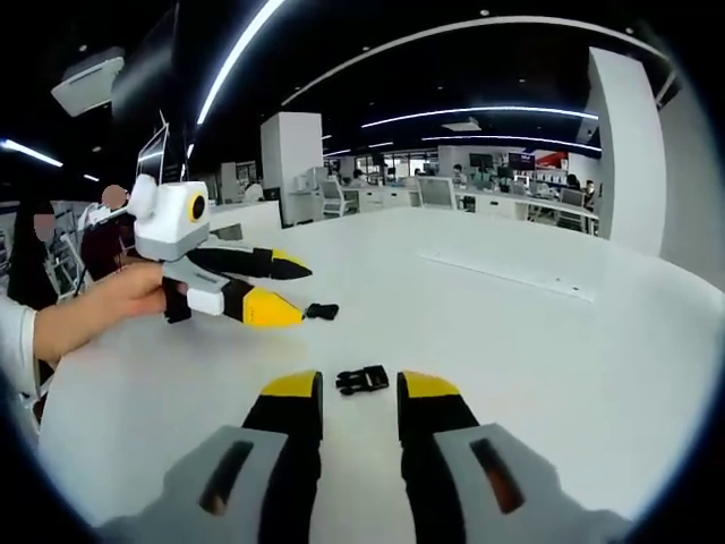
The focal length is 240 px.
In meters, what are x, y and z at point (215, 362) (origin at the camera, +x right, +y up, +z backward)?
(-0.121, -0.076, -0.161)

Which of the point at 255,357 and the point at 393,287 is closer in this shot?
the point at 255,357

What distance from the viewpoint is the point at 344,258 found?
0.385 meters

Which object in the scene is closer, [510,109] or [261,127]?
[510,109]

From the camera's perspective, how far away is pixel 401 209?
3.140ft

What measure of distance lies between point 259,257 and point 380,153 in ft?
19.000

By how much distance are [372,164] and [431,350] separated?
5.744 meters

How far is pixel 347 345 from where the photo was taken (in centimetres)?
18.6

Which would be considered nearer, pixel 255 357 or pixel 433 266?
pixel 255 357

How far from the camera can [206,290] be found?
0.154m

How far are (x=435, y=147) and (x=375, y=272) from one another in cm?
549.3

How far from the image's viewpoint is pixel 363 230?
1.931 ft

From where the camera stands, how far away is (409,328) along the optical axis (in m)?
0.202

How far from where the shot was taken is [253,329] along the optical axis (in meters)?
0.208

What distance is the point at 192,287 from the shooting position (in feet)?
0.499

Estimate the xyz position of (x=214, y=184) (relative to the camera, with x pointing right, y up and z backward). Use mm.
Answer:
(-3626, 2148, -4810)

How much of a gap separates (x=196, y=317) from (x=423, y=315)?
25.0 cm
